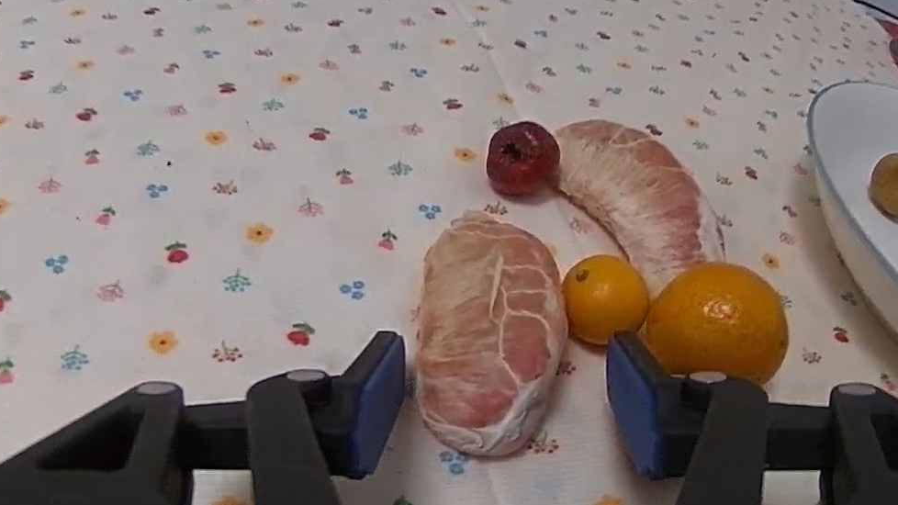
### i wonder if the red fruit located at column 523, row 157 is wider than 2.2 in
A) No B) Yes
A) No

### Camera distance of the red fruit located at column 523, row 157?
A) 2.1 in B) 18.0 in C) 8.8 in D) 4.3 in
C) 8.8 in

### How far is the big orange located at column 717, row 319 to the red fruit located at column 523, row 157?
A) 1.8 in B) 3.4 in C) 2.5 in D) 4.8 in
B) 3.4 in

